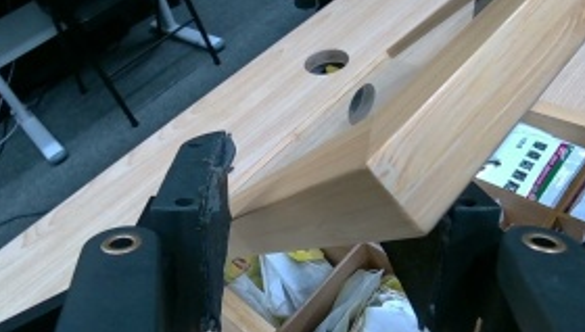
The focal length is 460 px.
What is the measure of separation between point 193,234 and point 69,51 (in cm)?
216.0

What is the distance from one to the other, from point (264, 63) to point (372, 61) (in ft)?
0.416

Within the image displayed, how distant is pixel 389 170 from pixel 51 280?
378 mm

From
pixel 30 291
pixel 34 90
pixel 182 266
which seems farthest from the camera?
pixel 34 90

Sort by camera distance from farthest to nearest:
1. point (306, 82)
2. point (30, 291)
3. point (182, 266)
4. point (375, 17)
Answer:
point (375, 17) → point (306, 82) → point (30, 291) → point (182, 266)

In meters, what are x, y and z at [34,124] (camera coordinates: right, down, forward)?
(-1.019, -0.165, 1.748)

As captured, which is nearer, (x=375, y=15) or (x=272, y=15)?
(x=375, y=15)

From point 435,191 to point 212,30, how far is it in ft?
7.222

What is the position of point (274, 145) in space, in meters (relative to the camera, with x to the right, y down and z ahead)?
(-0.017, -0.019, 0.431)

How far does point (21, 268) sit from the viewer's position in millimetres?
380

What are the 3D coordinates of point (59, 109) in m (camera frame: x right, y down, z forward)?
(-0.985, -0.238, 1.880)

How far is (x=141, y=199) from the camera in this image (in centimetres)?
41.3

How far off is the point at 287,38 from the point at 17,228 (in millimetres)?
1267

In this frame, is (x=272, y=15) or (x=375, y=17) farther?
(x=272, y=15)

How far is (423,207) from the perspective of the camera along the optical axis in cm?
6.9

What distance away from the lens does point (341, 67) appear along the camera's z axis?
0.501 m

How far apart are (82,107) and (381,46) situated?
1.666 metres

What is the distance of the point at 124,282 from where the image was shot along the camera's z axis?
66mm

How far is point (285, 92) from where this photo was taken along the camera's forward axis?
1.602ft

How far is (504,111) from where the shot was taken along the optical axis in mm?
74

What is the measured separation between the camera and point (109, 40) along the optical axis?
2191 millimetres

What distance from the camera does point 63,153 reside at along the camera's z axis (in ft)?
5.321

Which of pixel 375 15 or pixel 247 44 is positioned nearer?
pixel 375 15
